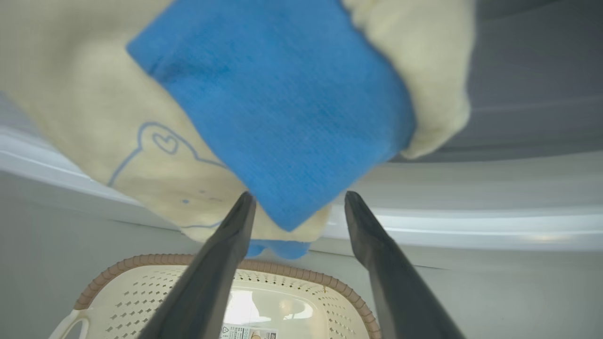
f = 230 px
Along the viewing direction, how far away is the surface at (x=272, y=312)?
Answer:
Close to 30.6 centimetres.
Along the viewing direction, how far away is the surface at (x=538, y=318)?
Answer:
Close to 34.5 centimetres.
Along the viewing direction, how far away is the surface at (x=287, y=324)?
Answer:
Close to 30.3 centimetres.
Along the viewing direction, how far away is the surface at (x=251, y=318)?
Answer:
Close to 30.3 centimetres.
Along the viewing direction, how far away is the surface at (x=519, y=311)?
Answer:
Close to 34.8 centimetres.
How far would I have to move to get from the surface at (x=287, y=324) to the surface at (x=538, y=318) in a straight line?
Answer:
Around 40.5 centimetres.
